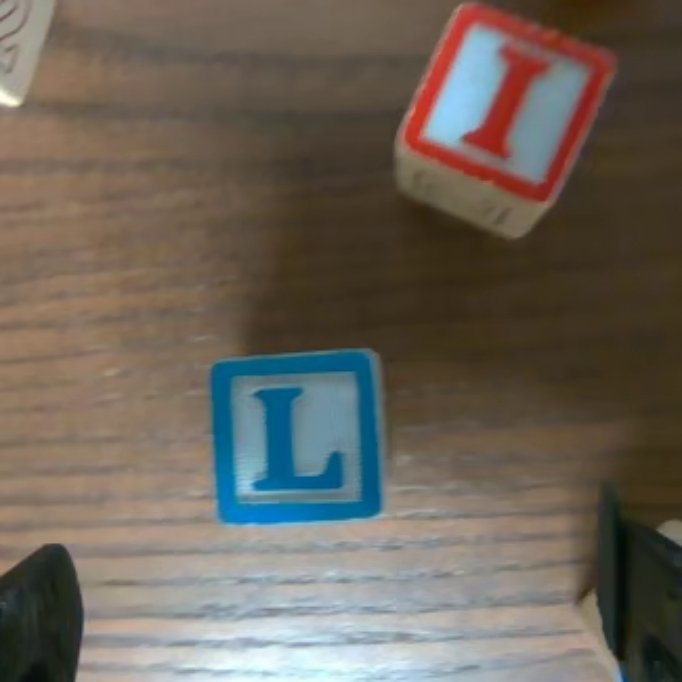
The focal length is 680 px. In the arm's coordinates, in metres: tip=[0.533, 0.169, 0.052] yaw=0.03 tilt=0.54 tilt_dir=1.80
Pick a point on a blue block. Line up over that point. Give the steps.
Blue block: at (299, 422)
Going straight down, the gripper lands at: (352, 531)
Offset right in the image ≈ -0.007 m
Offset up in the image ≈ 0.024 m
Image right, in the arm's axes = (cos(yaw), sin(yaw)) = (cos(0.03), sin(0.03)) = (1.000, 0.030)
Image up, in the arm's axes = (-sin(yaw), cos(yaw)) = (-0.030, 1.000)
Move = offset right * image right + offset up * image up = -0.007 * (1.000, 0.030) + 0.024 * (-0.030, 1.000) = (-0.008, 0.024) m
Goal = tip + move = (0.533, 0.169) + (-0.008, 0.024) = (0.525, 0.193) m
Distance to move = sqrt((-0.008)^2 + 0.024^2) = 0.025 m
Already lined up (within 0.02 m)? 0.025 >= 0.02, so no
